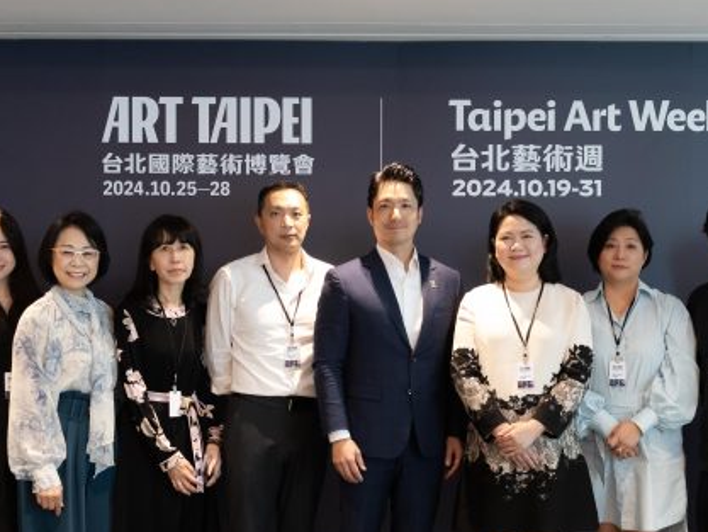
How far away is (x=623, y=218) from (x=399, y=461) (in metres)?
1.12

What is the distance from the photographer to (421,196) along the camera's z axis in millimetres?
4075

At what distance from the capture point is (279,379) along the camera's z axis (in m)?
3.72

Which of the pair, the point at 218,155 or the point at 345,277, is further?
the point at 218,155

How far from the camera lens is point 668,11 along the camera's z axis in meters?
4.17

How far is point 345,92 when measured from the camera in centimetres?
451

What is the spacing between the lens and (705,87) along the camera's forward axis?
14.9ft

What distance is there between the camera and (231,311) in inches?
149

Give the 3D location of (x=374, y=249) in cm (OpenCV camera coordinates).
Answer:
(7, -6, 404)

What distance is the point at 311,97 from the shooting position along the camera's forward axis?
451 cm

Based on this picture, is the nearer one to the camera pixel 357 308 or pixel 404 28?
pixel 357 308

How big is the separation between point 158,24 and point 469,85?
1263 millimetres

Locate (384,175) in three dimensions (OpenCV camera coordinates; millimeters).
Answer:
(102, -300, 3719)

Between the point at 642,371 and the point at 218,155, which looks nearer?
the point at 642,371

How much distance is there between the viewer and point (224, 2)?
4070 mm

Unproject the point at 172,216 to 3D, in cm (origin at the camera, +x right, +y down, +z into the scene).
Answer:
(-61, -16, 369)

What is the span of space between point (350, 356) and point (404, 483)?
0.46m

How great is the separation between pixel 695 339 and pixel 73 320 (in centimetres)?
209

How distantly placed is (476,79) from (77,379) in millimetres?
2061

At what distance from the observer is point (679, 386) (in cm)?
366

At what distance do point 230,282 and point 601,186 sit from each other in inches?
64.6
